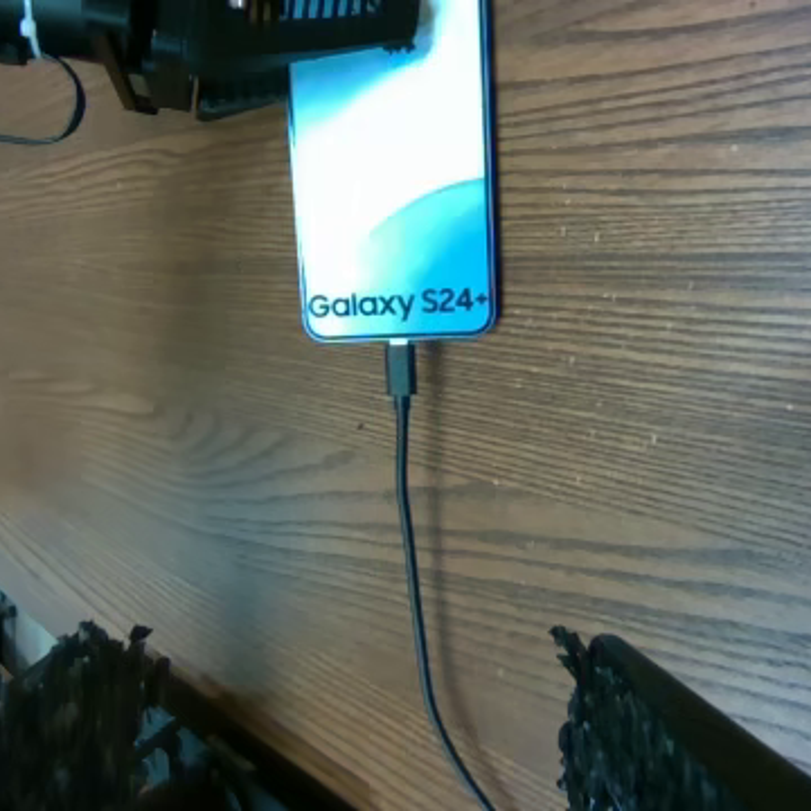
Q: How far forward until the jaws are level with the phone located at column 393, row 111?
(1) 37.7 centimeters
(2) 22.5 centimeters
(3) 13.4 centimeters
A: (2)
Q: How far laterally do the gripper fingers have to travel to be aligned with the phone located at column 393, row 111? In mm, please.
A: right: 10 millimeters
